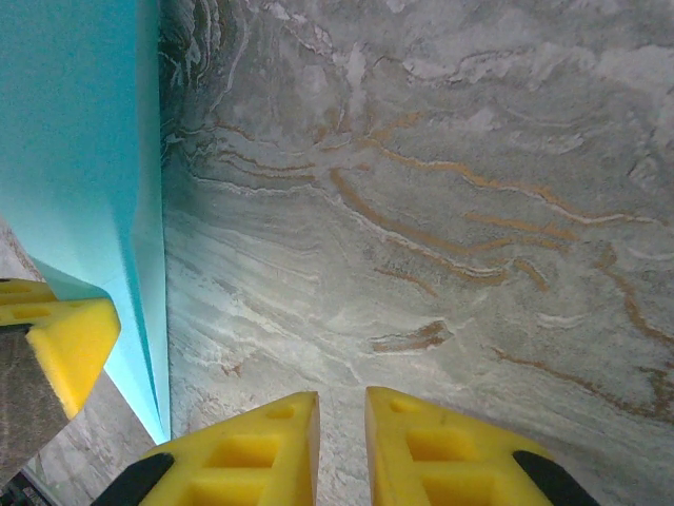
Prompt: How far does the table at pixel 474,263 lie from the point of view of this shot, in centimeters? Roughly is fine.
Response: 9 centimeters from the camera.

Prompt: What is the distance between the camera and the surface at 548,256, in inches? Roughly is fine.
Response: Depth: 3 inches.

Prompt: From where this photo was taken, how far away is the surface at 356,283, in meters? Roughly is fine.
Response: About 0.12 meters.

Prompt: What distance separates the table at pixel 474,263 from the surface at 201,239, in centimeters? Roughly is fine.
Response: 10 centimeters

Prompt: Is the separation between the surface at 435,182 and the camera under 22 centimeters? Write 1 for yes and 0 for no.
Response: 1

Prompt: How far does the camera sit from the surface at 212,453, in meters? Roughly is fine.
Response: Maybe 0.07 meters.

